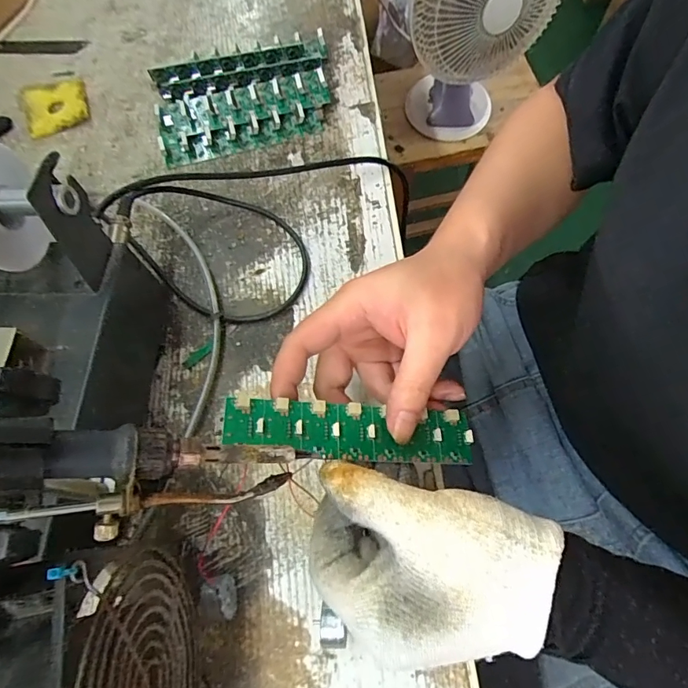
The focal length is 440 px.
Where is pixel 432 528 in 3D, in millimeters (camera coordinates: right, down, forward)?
(37, 77, 180)

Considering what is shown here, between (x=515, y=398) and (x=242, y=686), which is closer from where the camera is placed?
(x=242, y=686)

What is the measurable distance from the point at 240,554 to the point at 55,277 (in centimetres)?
20.6

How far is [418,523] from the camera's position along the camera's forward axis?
181 millimetres

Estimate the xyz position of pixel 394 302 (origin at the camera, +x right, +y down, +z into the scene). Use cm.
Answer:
(2.7, -2.2, 23.7)

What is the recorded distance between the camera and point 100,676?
164 mm

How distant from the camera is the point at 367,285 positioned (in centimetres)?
24.1

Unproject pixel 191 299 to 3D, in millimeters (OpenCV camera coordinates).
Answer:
(-115, -33, 337)

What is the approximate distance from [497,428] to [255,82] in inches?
14.80

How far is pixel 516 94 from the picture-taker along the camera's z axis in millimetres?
806

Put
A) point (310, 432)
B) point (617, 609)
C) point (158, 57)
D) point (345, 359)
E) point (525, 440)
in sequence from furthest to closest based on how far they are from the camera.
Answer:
1. point (158, 57)
2. point (525, 440)
3. point (345, 359)
4. point (310, 432)
5. point (617, 609)

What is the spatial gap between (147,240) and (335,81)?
221mm

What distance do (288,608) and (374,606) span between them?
98 mm

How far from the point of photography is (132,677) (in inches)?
7.17

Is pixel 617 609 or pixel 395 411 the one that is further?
pixel 395 411

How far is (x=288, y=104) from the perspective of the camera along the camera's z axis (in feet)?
1.252

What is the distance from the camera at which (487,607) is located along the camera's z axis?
0.170 meters

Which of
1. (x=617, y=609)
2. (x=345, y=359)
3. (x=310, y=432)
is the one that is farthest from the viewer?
(x=345, y=359)

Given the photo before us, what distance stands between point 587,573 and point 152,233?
36.6 centimetres

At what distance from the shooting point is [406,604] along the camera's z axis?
177 mm

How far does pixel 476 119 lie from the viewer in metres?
0.770

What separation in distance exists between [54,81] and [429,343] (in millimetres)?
450

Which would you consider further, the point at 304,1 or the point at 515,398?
the point at 304,1
